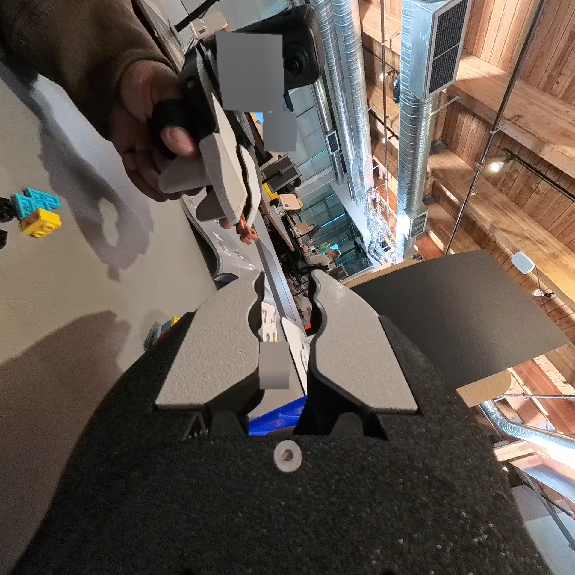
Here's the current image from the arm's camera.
What's the camera-distance offset of the point at <420, 305> beyond the point at <140, 278>? A rough figure will do.
Answer: 36 cm
Which is further off, the point at <64, 34> or the point at <404, 233>?
Answer: the point at <404, 233>
camera to the point at <561, 308> distance pls
A rough figure will do.
Answer: 309 cm
In this picture, how far from the camera is the point at <396, 440>? A rough figure will do.
Answer: 6 cm
Distance of the point at <265, 2> from camera < 260 cm?
Answer: nope
What's the 3D distance the point at <265, 2> to the point at <420, 305>? A rough figure will do.
Answer: 605 cm
